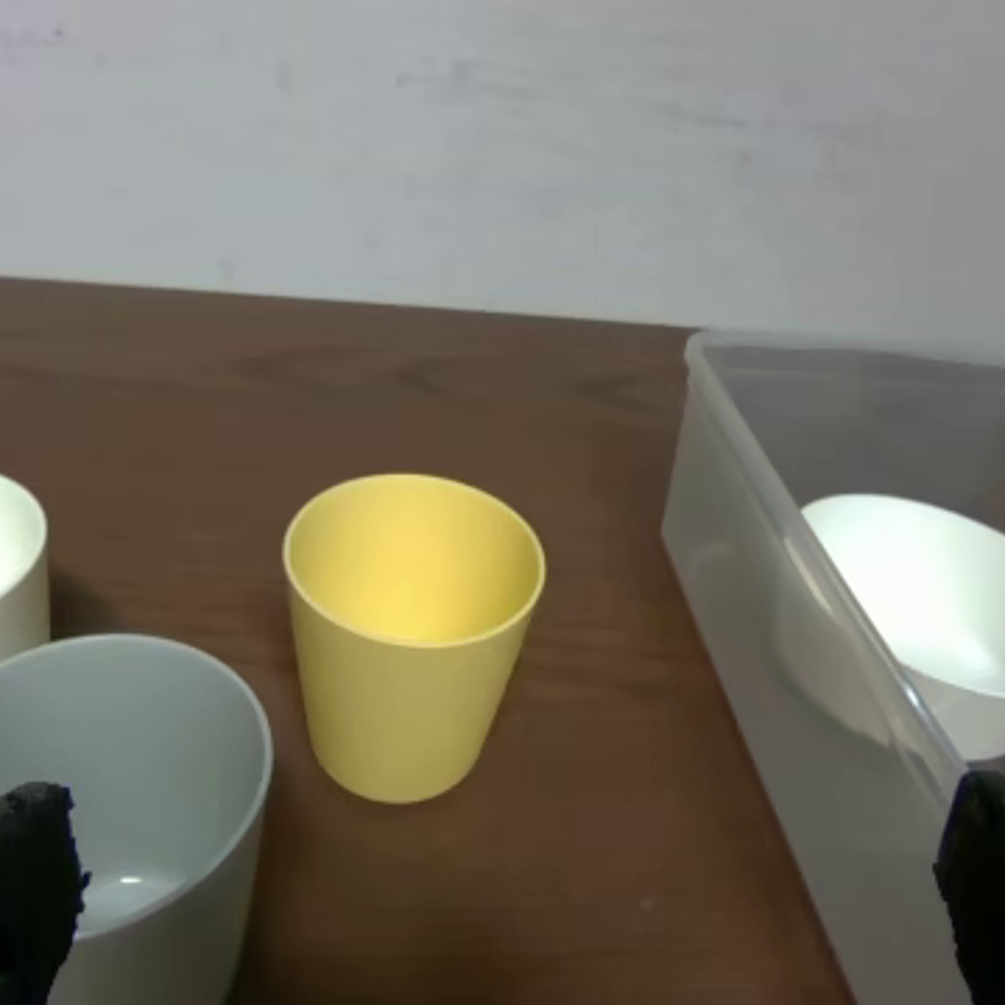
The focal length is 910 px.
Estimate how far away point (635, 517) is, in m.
0.44
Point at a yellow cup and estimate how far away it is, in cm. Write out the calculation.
Position in the image: (414, 559)
Opposite edges: (414, 475), (414, 799)
Size in pixels = 799 - 475 = 324 px
Physical size ~ 10.3 cm
Distance = focal length * physical size / size in pixels = 910 * 10.3 / 324 = 28.9 cm
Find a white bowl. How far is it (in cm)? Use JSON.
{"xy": [998, 632], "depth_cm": 36.0}
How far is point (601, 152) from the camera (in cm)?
55.7
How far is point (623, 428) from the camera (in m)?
0.51
